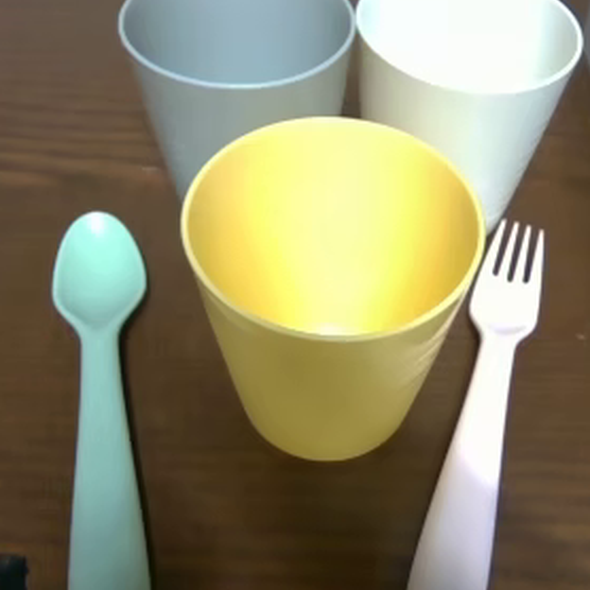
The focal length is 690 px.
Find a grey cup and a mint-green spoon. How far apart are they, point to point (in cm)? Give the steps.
Grey cup: at (234, 30), depth: about 25.1 cm
Mint-green spoon: at (98, 270), depth: about 24.9 cm
Offset in the image plane: about 10.1 cm
Depth offset = 25.1 - 24.9 = 0.2 cm
Distance = sqrt(offset in the image plane^2 + depth offset^2) = sqrt(10.1^2 + 0.2^2) = 10.1 cm
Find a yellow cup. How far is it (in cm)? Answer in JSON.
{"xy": [330, 213], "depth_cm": 20.8}
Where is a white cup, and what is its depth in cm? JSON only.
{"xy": [470, 49], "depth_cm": 26.0}
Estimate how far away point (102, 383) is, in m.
0.228
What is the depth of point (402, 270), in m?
0.214
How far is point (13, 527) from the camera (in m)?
0.205
